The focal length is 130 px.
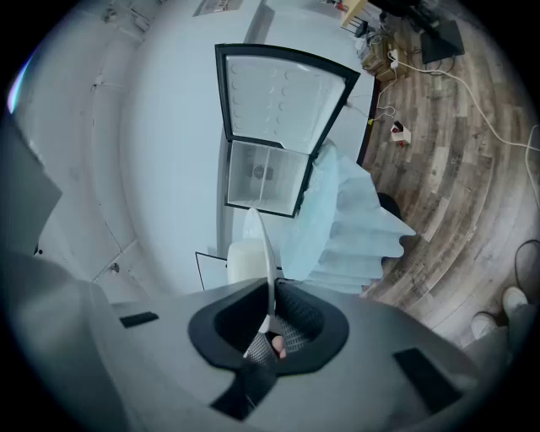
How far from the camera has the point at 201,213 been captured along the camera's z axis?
1.334 metres

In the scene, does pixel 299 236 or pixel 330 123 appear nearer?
pixel 330 123

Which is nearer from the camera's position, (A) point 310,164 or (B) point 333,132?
(A) point 310,164

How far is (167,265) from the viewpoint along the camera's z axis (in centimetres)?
180.4

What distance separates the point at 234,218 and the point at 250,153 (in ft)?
2.803

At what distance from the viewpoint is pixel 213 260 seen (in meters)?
1.429

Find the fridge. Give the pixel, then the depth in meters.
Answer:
(271, 126), 0.471 meters

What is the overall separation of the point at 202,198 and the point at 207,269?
946mm

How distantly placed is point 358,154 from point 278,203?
1038 mm

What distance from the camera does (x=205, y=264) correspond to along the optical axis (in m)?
1.473

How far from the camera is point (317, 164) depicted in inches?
23.16

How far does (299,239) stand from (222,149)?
3.416 feet

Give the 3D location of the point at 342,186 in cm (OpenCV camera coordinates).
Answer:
(24.4, -9.5, 39.4)

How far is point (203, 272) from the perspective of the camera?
5.071ft

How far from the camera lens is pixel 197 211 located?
1.327 meters

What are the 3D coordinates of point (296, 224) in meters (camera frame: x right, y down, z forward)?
(0.165, 0.065, 0.807)

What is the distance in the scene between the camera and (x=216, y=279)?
159.8 cm

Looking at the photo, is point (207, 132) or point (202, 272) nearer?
point (207, 132)
